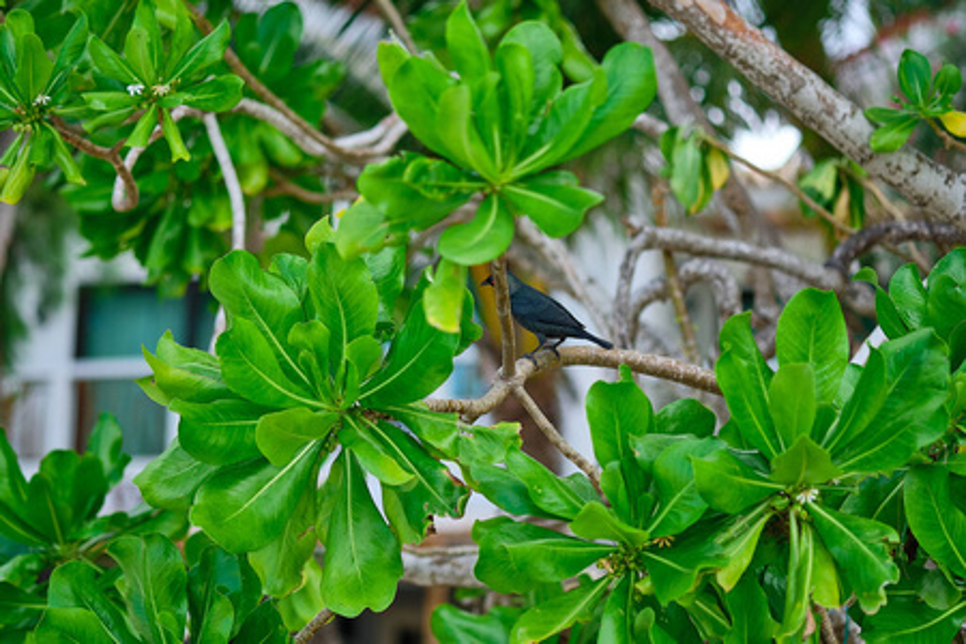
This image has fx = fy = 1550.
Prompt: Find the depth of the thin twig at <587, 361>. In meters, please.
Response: It's 1.342 meters away.

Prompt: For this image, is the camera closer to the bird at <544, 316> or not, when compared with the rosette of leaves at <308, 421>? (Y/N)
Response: N.

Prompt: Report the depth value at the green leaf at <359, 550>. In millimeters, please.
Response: Roughly 1182 millimeters from the viewpoint.

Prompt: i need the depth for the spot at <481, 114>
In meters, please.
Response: It's about 1.056 meters away.

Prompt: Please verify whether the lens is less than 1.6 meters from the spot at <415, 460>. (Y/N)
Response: Y.

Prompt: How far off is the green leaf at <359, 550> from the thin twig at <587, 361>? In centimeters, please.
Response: Best guess: 28.2 centimeters.

